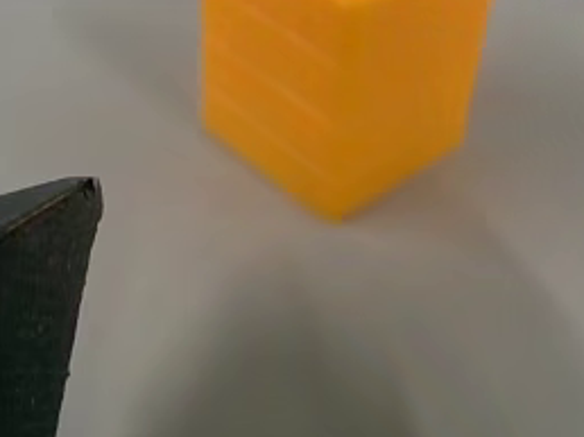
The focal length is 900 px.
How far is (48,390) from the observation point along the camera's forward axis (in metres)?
0.089

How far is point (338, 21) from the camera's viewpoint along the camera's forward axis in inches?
4.64

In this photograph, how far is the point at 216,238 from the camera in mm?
131

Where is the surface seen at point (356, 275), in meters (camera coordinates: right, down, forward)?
(0.009, 0.008, 0.128)

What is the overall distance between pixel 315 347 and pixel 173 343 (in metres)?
0.019

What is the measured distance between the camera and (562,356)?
0.385 feet

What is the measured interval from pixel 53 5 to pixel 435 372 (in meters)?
0.101

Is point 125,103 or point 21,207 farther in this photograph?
point 125,103

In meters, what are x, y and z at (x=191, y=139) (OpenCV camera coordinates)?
(-0.016, -0.013, 0.144)

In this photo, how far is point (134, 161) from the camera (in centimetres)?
14.1

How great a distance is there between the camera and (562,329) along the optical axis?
0.395 feet

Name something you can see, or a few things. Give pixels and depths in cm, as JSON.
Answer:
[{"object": "orange cube", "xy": [347, 30], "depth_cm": 11.8}]

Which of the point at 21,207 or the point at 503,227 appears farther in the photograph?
the point at 503,227

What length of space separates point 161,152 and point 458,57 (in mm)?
49

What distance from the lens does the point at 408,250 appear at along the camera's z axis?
0.428 ft

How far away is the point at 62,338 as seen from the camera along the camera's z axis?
0.096m

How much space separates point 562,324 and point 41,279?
7.0cm
